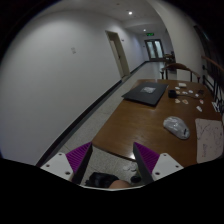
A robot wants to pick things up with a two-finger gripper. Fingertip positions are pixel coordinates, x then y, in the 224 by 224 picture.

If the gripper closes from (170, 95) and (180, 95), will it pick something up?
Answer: No

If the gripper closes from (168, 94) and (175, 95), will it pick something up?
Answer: No

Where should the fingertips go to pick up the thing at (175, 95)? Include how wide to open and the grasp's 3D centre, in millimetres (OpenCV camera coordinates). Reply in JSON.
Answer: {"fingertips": [[165, 94], [178, 96]], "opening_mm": 88, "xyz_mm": [357, -98, 423]}

